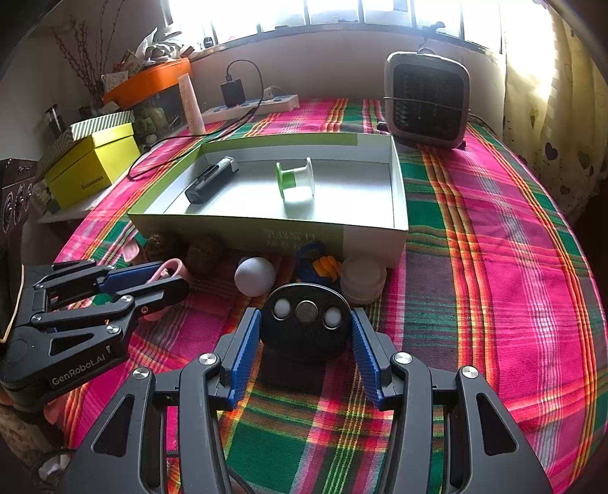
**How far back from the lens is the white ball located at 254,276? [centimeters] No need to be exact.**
13 centimeters

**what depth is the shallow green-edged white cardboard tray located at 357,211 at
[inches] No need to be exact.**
7 inches

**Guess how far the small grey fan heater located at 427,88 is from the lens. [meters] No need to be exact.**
0.20 meters

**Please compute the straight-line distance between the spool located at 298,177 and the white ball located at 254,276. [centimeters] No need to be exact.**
11 centimeters

